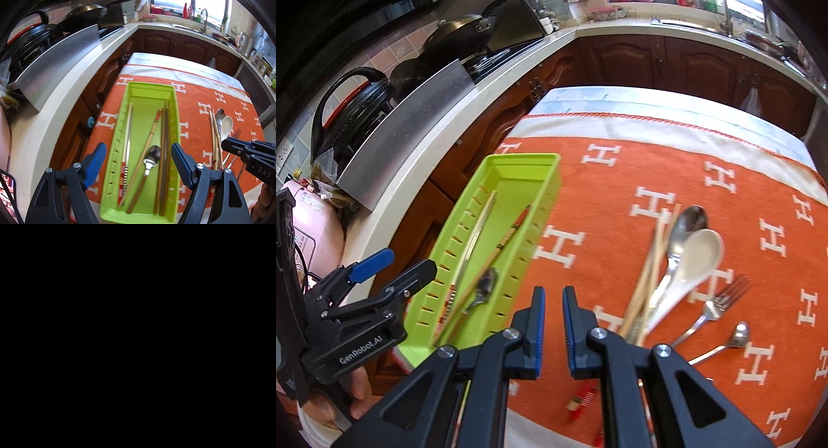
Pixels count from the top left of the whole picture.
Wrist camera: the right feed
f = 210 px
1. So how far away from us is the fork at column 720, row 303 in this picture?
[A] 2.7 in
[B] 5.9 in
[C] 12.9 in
B
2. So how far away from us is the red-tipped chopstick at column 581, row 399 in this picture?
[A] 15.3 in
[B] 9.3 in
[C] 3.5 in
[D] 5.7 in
D
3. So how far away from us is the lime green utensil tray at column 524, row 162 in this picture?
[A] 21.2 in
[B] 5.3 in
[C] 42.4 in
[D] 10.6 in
D
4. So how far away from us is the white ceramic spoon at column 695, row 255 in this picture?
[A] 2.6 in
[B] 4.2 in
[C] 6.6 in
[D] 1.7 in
C
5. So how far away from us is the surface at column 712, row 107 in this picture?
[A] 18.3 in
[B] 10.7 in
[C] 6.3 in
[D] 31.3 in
B
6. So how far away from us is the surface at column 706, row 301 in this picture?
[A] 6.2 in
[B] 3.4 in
A
